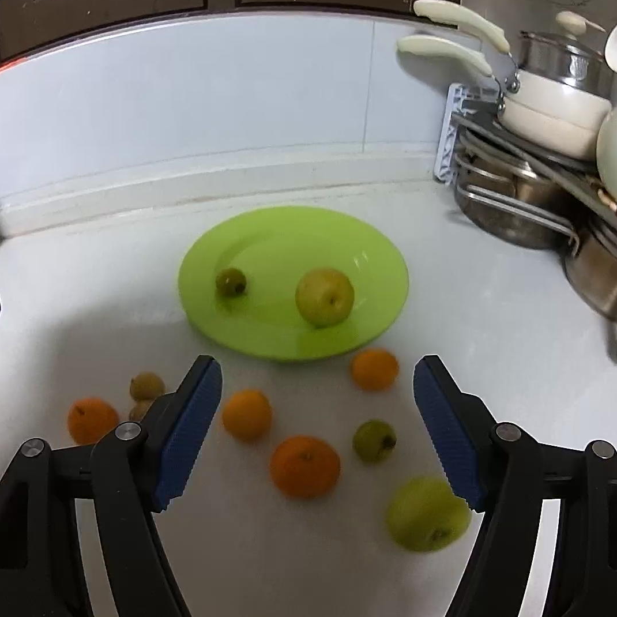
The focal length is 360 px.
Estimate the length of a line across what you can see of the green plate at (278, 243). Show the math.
Real size ≈ 21.5 cm
Edges: (178, 283), (407, 283)
Apparent size = 407 − 178 = 229 px
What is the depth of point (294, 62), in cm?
40.5
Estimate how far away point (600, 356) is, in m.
0.28
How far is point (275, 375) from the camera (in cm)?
26.7
